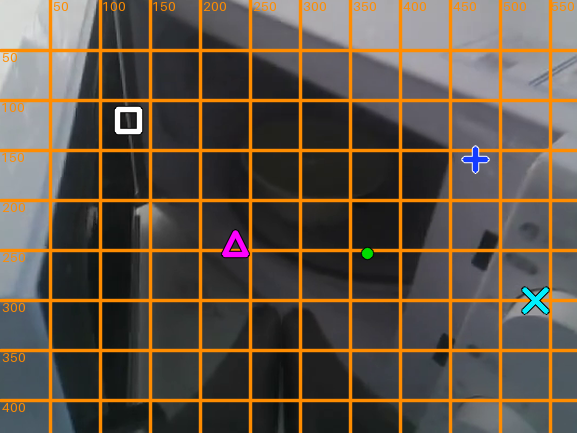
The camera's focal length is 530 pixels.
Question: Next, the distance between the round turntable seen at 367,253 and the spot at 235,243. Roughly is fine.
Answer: 4 inches

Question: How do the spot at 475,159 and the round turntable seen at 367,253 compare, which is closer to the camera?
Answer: the spot at 475,159

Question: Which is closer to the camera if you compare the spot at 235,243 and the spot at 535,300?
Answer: the spot at 535,300

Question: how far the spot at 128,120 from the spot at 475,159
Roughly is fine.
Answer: 11 inches

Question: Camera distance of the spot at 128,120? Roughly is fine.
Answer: 16 inches

